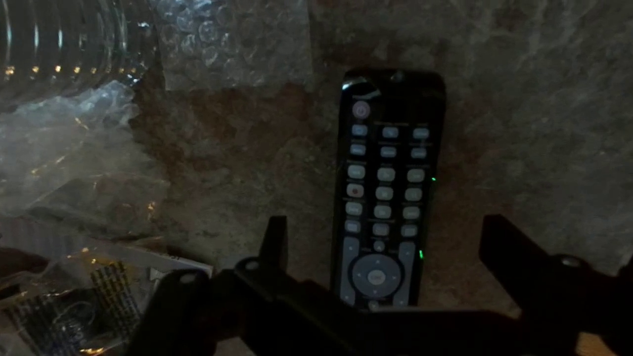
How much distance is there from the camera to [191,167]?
21.1cm

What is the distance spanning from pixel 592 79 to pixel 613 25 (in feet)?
0.080

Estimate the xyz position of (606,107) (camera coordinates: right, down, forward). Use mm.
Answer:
(141, -36, 178)

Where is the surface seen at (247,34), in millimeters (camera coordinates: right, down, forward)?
(-35, -72, 180)

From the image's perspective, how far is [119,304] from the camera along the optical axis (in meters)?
0.225

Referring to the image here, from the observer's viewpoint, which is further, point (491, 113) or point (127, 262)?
point (127, 262)

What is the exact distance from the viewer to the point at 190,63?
0.189 m

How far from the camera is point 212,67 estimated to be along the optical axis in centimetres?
18.6

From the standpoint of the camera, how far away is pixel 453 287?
215 mm

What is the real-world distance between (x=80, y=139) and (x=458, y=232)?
19.7 centimetres

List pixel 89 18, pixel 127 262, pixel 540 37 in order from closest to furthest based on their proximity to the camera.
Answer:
1. pixel 89 18
2. pixel 540 37
3. pixel 127 262

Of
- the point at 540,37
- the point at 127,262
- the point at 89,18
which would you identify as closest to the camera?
the point at 89,18

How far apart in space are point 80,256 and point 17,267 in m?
0.059

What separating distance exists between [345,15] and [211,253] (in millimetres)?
158

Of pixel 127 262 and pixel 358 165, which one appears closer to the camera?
pixel 358 165

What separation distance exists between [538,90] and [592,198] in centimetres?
6.6

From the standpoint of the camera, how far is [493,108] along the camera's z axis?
7.21 inches

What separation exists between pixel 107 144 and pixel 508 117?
0.200 meters

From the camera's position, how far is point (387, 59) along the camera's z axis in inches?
7.14

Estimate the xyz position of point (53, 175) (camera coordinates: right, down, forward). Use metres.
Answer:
(-0.123, -0.002, 0.169)

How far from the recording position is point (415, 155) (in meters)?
0.167

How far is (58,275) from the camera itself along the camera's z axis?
8.03 inches
